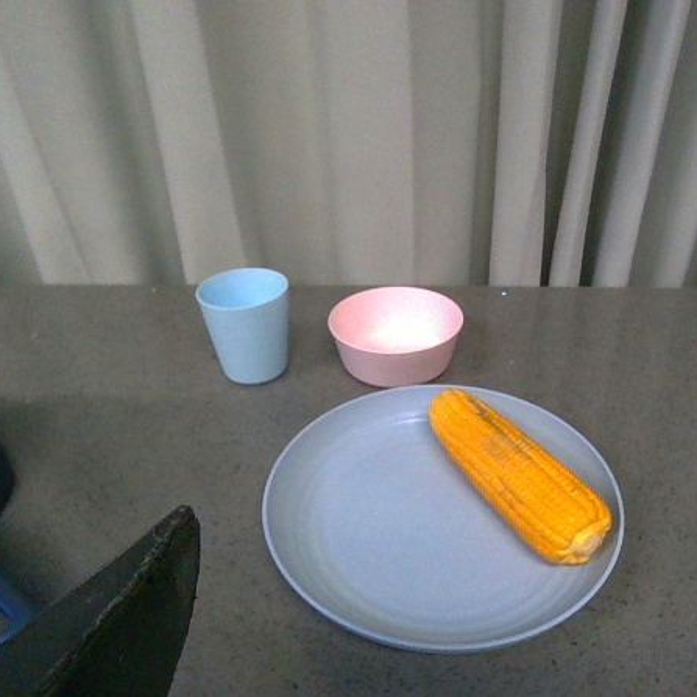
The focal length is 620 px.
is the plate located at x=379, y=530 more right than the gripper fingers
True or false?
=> False
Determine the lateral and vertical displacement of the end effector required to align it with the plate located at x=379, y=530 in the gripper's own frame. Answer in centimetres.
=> Left 2.4 centimetres, down 21.4 centimetres
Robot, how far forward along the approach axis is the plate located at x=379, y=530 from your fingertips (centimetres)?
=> About 22.3 centimetres
